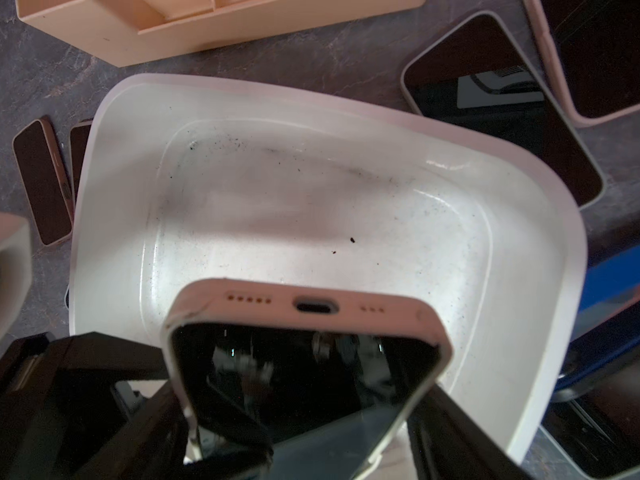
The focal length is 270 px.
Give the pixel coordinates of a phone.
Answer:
(303, 353)

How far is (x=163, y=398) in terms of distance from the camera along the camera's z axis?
72mm

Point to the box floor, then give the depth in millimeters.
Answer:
(289, 215), 258 millimeters

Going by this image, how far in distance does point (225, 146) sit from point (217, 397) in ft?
0.787

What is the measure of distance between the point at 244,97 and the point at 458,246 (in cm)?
19.6

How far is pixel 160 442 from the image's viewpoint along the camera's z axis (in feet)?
0.197

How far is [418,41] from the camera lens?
0.727ft

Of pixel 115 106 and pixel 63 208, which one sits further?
pixel 63 208

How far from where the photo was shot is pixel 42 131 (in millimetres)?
315

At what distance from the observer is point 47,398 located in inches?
3.62

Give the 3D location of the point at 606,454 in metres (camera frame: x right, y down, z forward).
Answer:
(0.207, 0.145, 0.219)

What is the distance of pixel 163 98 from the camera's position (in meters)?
0.212

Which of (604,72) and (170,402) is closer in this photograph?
(170,402)

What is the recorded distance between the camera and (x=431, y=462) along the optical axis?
6.5 centimetres

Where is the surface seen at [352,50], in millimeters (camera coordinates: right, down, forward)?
(27, -153, 233)

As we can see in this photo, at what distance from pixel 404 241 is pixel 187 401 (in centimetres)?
20.0

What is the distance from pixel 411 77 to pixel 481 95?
0.052m

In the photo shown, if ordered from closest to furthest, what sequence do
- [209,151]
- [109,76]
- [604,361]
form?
[604,361] < [209,151] < [109,76]

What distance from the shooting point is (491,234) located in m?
0.213
